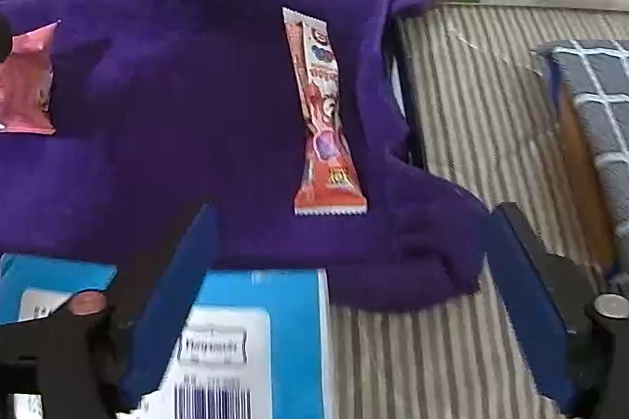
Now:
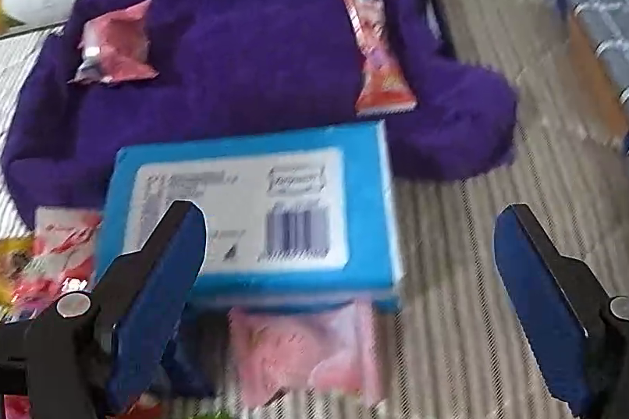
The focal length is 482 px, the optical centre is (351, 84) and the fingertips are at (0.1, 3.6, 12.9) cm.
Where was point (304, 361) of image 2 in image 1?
out of view
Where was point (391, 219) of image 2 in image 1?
[328, 387]
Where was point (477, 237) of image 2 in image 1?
[426, 386]
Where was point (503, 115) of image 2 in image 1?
[471, 245]
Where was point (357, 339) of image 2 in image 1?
out of view
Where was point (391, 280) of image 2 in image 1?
out of view
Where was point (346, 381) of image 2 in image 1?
out of view
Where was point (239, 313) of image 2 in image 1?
out of view
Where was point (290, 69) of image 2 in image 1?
[219, 138]
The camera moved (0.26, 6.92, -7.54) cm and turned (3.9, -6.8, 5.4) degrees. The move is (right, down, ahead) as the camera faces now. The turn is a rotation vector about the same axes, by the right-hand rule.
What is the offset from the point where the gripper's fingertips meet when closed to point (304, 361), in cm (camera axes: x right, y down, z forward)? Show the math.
Match in image 1: out of view, so can't triangulate
Estimated depth ≈ 20.4 cm
Right of the camera ≈ -2.3 cm
Down from the camera ≈ 13.4 cm
From the fingertips = (right, down, depth) - fingertips = (-2.3, 13.4, 20.4) - (0.1, 3.6, 12.9) = (-2.4, 9.8, 7.5) cm
Between the fingers? no
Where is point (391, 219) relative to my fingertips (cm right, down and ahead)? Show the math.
Match in image 1: (328, 387)
Lens distortion: too large to triangulate
Estimated depth ≈ 21.6 cm
Right of the camera ≈ 1.8 cm
Down from the camera ≈ 6.3 cm
From the fingertips = (right, down, depth) - fingertips = (1.8, 6.3, 21.6) - (0.1, 3.6, 12.9) = (1.7, 2.7, 8.7) cm
Between the fingers? no
